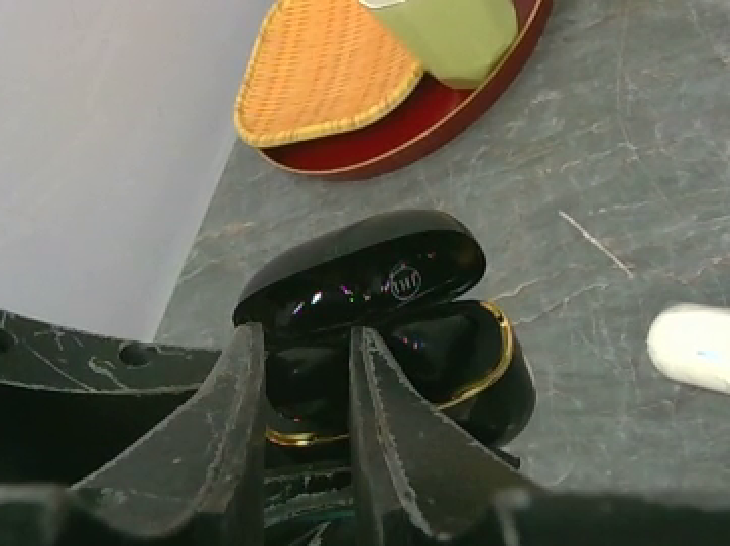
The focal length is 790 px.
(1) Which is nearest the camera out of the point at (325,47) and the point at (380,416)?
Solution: point at (380,416)
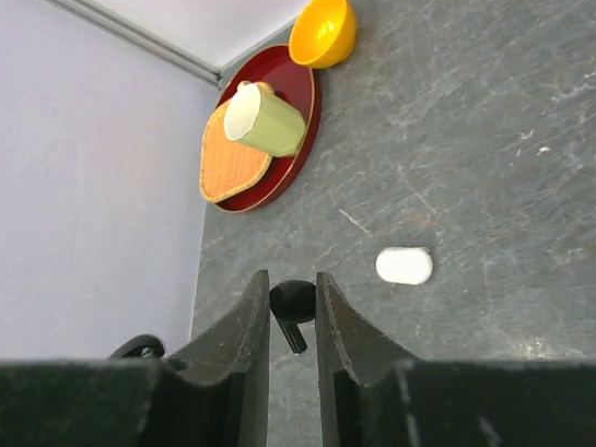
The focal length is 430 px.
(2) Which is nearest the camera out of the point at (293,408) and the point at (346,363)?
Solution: point at (346,363)
